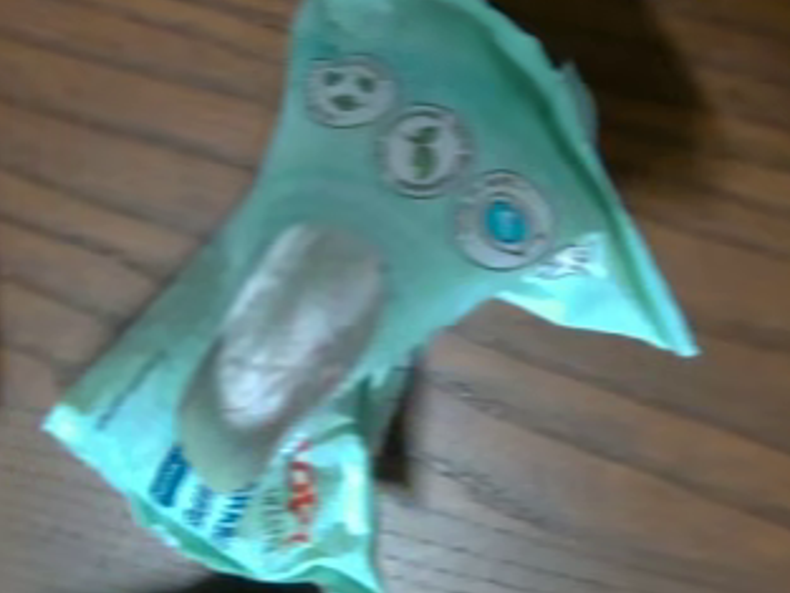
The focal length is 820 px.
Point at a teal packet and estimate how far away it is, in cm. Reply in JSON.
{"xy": [432, 203], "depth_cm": 11.5}
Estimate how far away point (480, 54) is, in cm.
12.0
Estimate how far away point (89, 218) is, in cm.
16.4
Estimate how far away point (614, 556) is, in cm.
17.8
